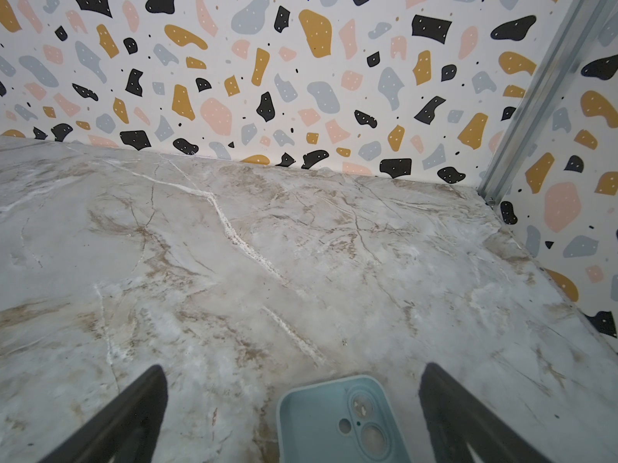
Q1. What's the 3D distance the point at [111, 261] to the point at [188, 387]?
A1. That's roughly 15.9cm.

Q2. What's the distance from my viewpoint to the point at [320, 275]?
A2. Estimated at 27.1cm.

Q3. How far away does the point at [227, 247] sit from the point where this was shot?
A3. Its depth is about 28.7cm.

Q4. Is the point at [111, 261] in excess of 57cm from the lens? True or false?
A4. false

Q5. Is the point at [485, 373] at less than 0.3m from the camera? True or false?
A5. true

